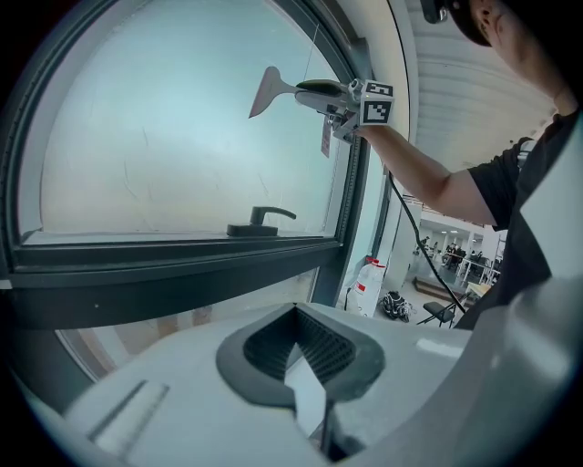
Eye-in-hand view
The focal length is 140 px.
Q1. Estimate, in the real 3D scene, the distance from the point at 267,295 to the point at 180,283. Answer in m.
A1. Around 0.313 m.

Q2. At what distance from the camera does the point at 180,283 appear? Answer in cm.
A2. Around 15.1 cm.

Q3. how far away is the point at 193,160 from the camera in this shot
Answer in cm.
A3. Around 18.1 cm.

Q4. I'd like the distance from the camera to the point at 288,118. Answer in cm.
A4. Around 29.8 cm.

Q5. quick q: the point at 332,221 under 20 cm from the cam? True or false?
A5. False.

